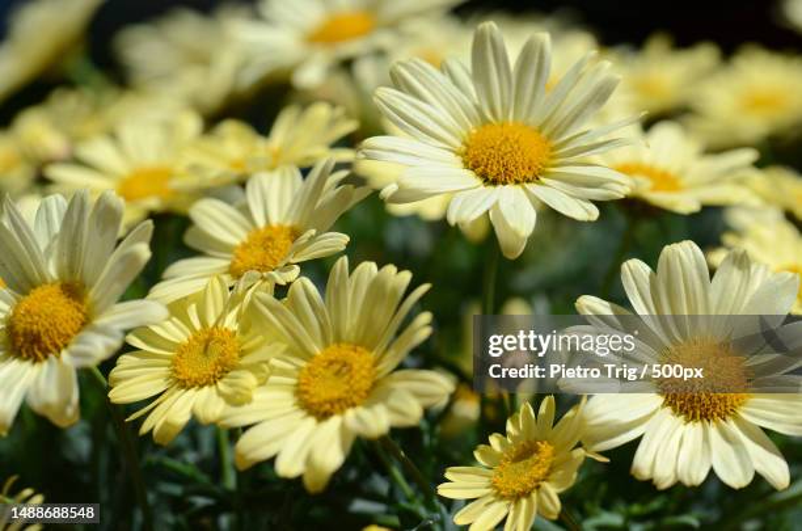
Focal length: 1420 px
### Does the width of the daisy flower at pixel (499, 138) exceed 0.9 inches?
yes

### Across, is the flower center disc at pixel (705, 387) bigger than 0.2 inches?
yes

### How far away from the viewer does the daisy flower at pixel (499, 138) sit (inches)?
10.6 inches

